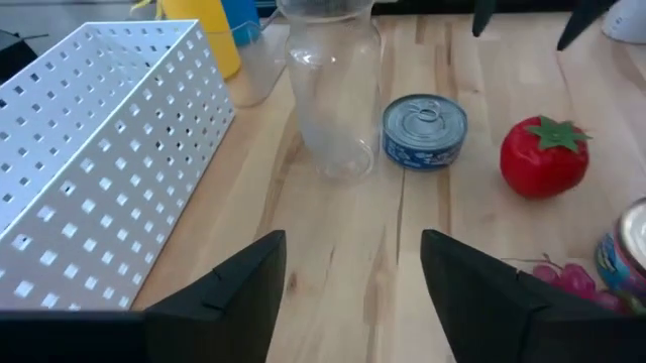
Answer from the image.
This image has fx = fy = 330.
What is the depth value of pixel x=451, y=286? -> Its depth is about 8.6 centimeters.
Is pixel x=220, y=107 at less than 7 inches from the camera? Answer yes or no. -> no
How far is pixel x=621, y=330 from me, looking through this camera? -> It's about 4.3 centimeters away.
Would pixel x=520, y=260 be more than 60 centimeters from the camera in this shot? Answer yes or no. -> no
